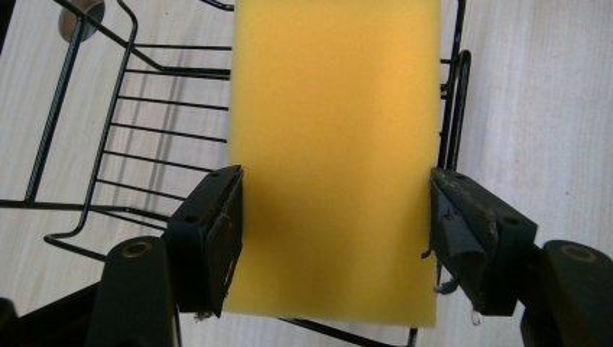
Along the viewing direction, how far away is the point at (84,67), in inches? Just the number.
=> 10.1
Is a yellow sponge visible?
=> yes
